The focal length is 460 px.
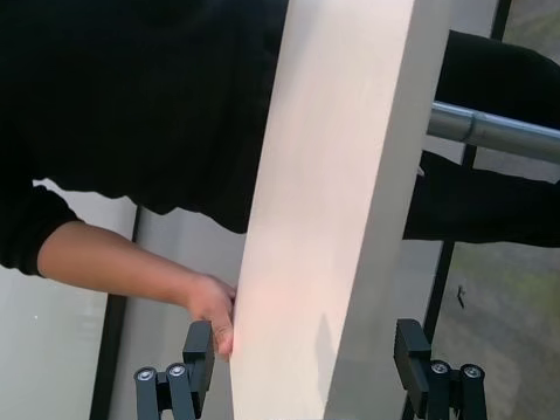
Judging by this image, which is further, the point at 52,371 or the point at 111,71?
the point at 52,371

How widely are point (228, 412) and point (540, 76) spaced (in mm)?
1249

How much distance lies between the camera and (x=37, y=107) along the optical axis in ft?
1.82

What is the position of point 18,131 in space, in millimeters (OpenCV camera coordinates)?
(-328, -98, 569)

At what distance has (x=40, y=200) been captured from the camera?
59.6 cm

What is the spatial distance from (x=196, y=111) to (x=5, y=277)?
3.183 ft

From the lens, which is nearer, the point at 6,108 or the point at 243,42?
the point at 6,108

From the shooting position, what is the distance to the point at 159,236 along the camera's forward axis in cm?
132.1

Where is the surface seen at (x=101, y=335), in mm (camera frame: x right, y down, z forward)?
(-524, 367, 1327)

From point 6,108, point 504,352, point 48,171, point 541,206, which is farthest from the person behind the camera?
point 504,352

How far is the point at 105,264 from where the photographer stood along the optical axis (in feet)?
1.83

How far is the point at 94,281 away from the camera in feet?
1.84

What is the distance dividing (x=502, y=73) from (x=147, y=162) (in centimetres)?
58.4

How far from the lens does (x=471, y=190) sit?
79.4 centimetres

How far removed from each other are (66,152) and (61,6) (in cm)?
17.6

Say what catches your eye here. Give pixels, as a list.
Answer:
- tabletop (327, 166)

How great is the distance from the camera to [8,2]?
52.4 centimetres

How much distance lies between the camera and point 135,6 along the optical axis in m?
0.58
